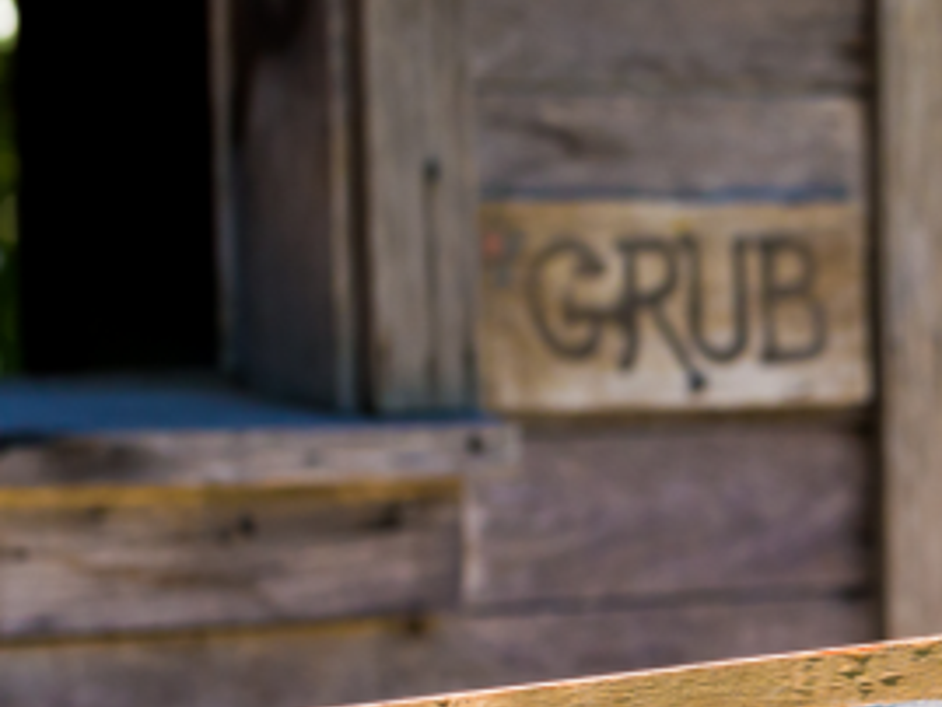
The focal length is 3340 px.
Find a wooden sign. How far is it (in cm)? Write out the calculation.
Position in the image: (674, 306)
Edges: (485, 306), (866, 306)
Size in pixels = 866 - 485 = 381 px
Physical size ≈ 36.1 cm
Distance from the camera = focal length * physical size / size in pixels = 3340 * 36.1 / 381 = 316.5 cm
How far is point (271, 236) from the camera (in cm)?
312.2
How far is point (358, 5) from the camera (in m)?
2.961
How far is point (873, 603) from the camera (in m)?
3.341
